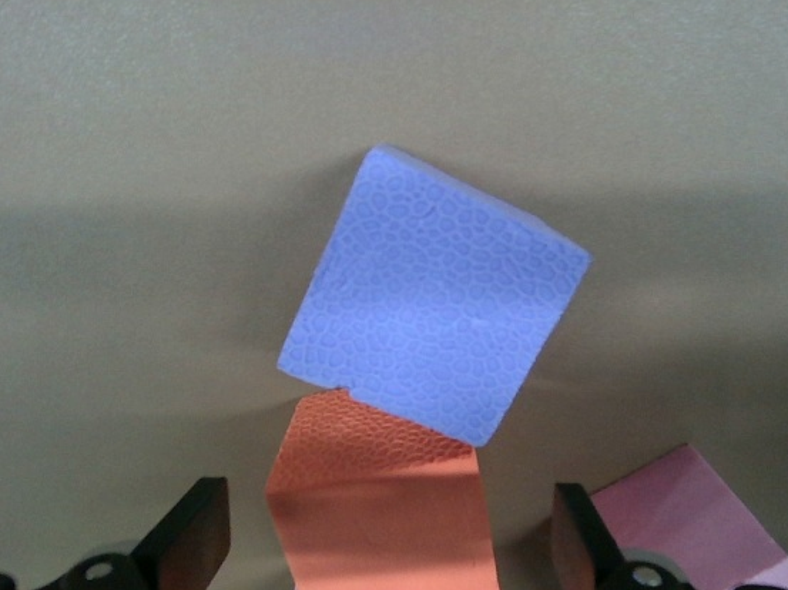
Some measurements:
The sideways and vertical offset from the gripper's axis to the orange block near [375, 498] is 4 mm left and 9 mm up.
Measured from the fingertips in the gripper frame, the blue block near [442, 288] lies 14 mm right, 68 mm up and 28 mm back.
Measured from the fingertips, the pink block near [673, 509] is 106 mm away.
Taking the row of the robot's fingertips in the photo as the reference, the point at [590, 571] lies below it.
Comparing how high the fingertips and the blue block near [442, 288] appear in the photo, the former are lower.
